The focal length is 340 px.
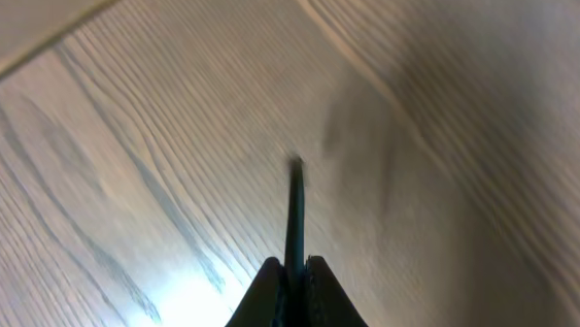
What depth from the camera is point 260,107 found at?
0.275m

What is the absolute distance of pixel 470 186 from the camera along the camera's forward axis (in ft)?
0.858

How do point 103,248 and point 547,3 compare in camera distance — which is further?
point 547,3

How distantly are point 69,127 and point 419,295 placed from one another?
309mm

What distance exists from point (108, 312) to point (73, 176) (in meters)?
0.109

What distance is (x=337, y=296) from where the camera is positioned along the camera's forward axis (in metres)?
0.071

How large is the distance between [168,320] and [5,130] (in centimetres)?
20.6

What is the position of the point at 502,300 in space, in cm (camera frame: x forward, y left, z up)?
(24.8, -15.9, -10.3)

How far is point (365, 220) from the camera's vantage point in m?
0.259

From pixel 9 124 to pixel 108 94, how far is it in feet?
0.278

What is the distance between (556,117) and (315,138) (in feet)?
0.653

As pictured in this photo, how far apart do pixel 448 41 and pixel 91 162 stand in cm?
31.4

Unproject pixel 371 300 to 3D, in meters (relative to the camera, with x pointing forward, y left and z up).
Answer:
(0.250, -0.061, -0.102)

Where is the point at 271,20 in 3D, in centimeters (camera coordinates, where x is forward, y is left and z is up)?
(28.7, 1.6, 12.4)

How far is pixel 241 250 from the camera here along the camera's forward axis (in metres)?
0.258

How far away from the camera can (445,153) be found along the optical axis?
10.47 inches

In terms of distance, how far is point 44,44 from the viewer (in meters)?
0.286

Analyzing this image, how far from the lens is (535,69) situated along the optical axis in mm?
275

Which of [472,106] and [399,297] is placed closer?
[399,297]

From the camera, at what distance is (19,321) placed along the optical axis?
0.254 m

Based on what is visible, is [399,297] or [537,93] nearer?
[399,297]
